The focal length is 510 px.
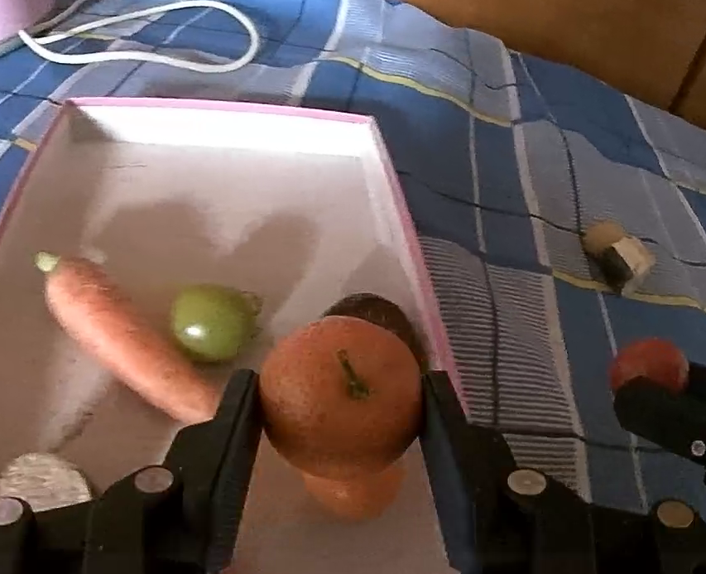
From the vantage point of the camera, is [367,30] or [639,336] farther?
[367,30]

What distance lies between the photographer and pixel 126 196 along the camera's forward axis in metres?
0.248

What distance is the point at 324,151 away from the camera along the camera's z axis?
30.1cm

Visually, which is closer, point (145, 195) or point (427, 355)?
point (427, 355)

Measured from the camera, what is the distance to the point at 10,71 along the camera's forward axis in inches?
12.22

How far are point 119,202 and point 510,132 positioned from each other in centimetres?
29.0

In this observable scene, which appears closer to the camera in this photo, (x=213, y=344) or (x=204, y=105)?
(x=213, y=344)

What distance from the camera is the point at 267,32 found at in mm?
407

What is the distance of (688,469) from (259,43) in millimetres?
407

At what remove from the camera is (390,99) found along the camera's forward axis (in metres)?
0.360

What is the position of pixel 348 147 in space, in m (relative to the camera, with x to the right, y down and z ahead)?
(-0.002, -0.084, 0.300)

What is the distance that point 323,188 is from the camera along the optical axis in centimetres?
28.2

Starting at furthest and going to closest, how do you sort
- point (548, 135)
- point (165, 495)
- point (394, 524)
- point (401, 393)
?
point (548, 135)
point (394, 524)
point (401, 393)
point (165, 495)

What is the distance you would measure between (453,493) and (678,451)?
0.094m

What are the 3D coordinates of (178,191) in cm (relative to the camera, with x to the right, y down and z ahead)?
(-9.4, -5.0, 25.8)

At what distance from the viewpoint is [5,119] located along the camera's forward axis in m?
0.272

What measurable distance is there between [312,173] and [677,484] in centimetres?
26.2

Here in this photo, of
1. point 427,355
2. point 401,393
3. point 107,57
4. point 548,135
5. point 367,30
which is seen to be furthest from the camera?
point 367,30

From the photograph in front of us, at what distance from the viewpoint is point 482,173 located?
33.6 centimetres

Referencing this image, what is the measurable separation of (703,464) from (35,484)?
19.9cm

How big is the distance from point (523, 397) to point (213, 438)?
0.164 meters

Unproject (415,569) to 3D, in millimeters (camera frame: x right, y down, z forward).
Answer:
(23, 102, 163)

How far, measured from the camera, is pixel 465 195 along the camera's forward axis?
1.034 ft
